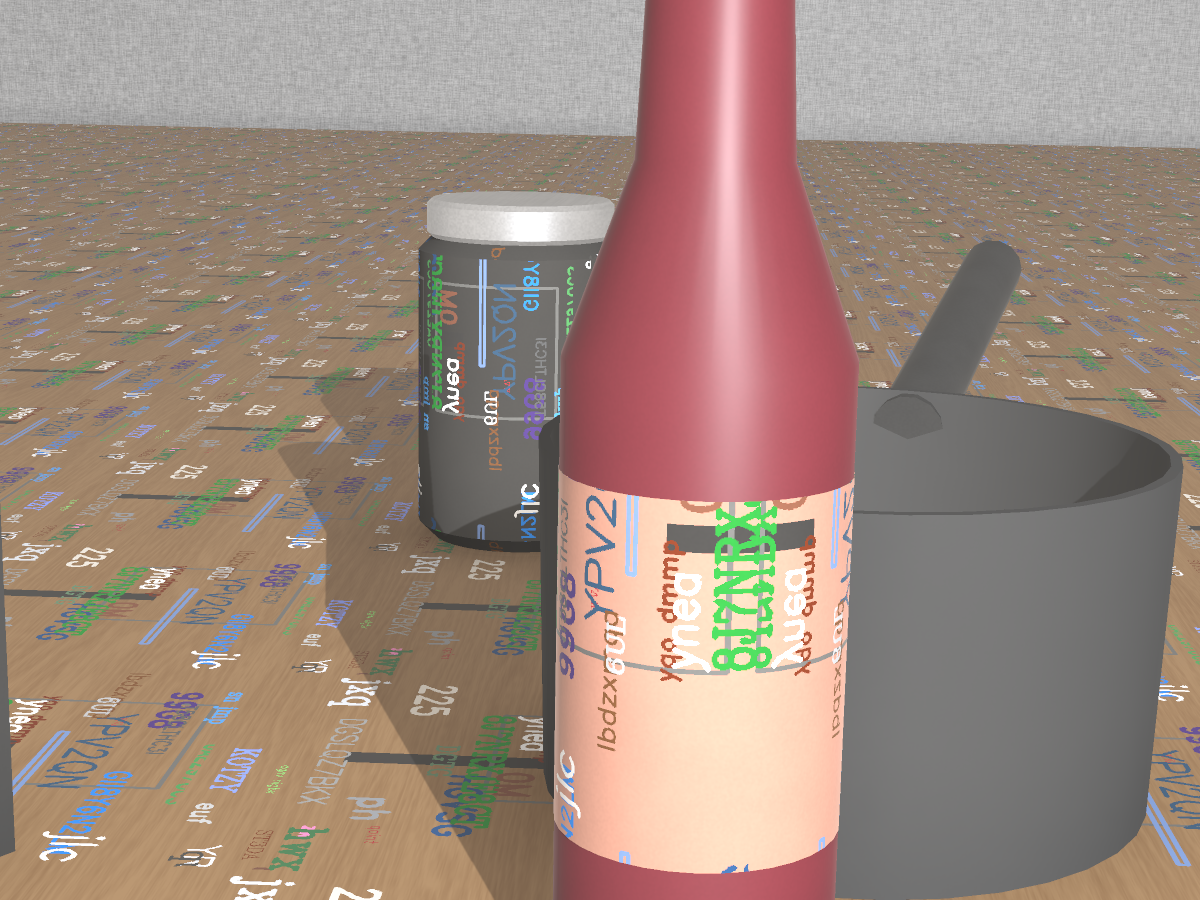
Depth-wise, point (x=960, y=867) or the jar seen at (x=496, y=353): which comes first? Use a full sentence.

In the depth comparison of point (x=960, y=867) and the jar seen at (x=496, y=353), the closer one is point (x=960, y=867).

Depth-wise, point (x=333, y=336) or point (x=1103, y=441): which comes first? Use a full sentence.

In the depth comparison of point (x=333, y=336) and point (x=1103, y=441), the closer one is point (x=1103, y=441).

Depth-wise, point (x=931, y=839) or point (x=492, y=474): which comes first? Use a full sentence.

In the depth comparison of point (x=931, y=839) and point (x=492, y=474), the closer one is point (x=931, y=839).

